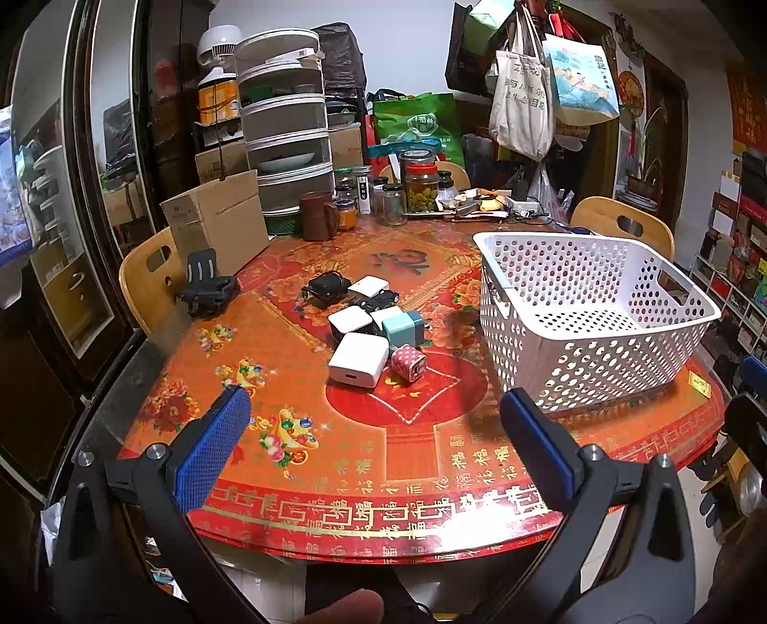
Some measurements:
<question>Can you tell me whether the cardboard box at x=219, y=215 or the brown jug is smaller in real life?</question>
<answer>the brown jug</answer>
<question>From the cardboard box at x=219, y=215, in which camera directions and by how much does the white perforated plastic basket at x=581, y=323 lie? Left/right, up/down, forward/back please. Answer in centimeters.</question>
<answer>61.8 cm right, 20.7 cm down, 16.5 cm back</answer>
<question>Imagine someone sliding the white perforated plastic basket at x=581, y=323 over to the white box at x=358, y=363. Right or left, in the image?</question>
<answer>left</answer>
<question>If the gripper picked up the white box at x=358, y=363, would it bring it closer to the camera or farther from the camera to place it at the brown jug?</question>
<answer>farther</answer>
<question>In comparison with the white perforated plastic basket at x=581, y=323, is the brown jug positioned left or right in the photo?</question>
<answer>left</answer>
